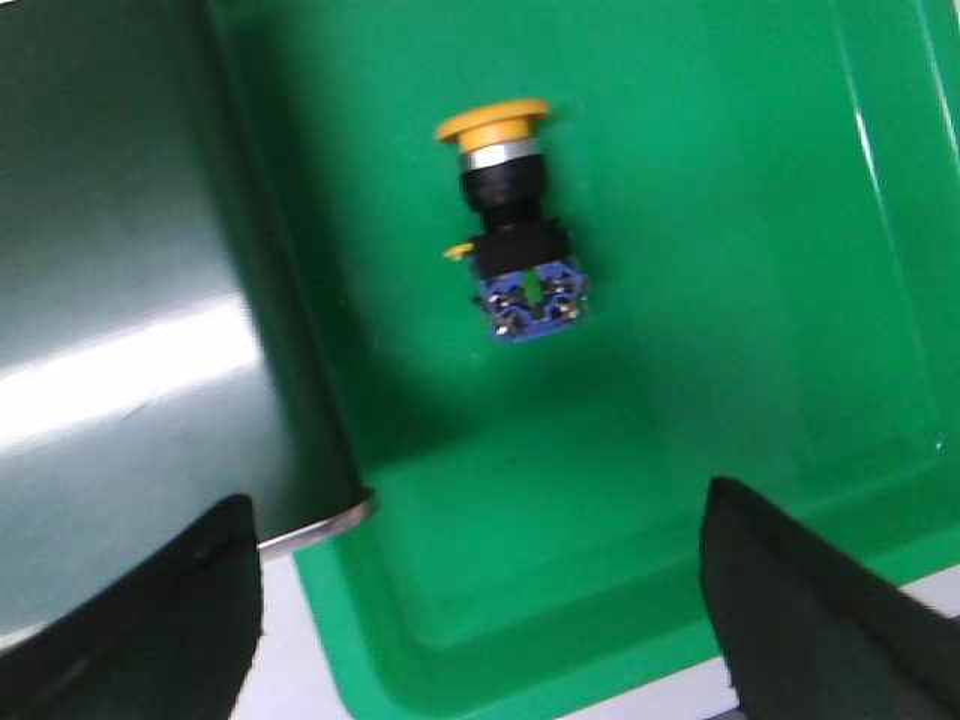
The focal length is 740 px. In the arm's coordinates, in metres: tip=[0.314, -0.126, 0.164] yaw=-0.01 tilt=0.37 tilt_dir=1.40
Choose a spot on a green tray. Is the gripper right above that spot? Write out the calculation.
Green tray: pixel (720, 225)
Going straight down, the gripper lands at: (464, 434)
Offset right in the image ≈ 0.096 m
Offset up in the image ≈ 0.074 m
Image right, in the arm's axes = (cos(yaw), sin(yaw)) = (cos(-0.01), sin(-0.01)) = (1.000, -0.010)
Image up, in the arm's axes = (-sin(yaw), cos(yaw)) = (0.010, 1.000)
Move = offset right × image right + offset up × image up = 0.096 × (1.000, -0.010) + 0.074 × (0.010, 1.000) = (0.097, 0.073) m
Target = tip + move = (0.314, -0.126) + (0.097, 0.073) = (0.411, -0.053) m
Length of the move = √(0.097² + 0.073²) = 0.121 m
Lined up (within 0.02 m)? 0.121 ≥ 0.02, so no
